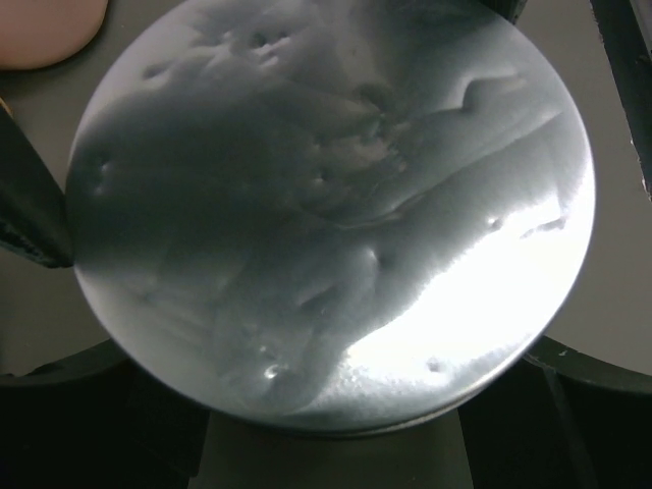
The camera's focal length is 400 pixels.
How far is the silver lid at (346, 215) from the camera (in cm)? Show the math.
Actual span ≈ 8.0 cm
Opposite edges: (69, 215), (592, 215)
Span in the image = 592 - 69 = 523 px
Depth = focal length * actual span / span in the image = 400 * 8.0 / 523 = 6.1 cm
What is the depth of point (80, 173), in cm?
6.4
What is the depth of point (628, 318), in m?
0.15
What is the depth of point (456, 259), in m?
0.06
